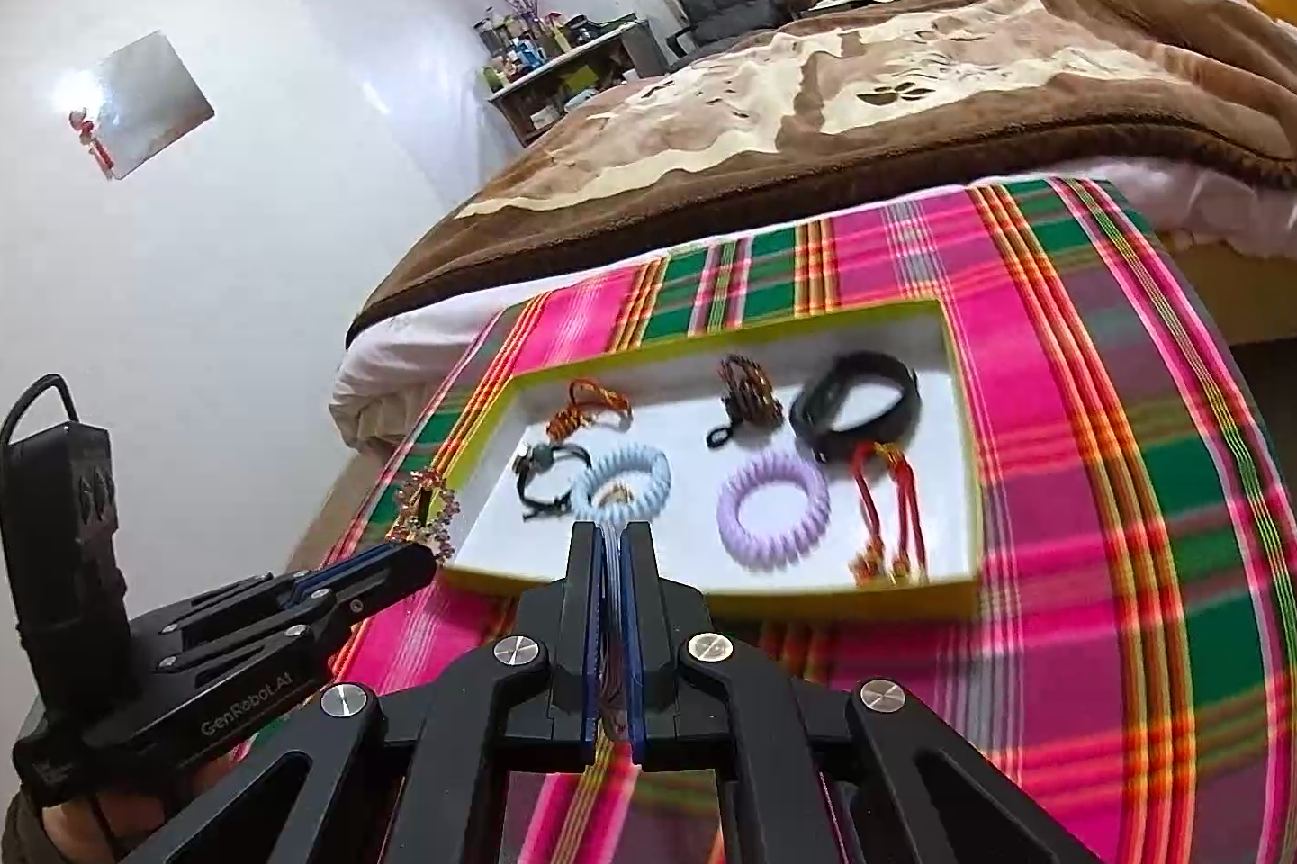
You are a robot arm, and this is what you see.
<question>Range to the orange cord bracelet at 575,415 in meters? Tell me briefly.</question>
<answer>Depth: 0.353m.</answer>
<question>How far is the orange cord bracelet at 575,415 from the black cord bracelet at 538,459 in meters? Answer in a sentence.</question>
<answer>I'd say 0.038m.</answer>
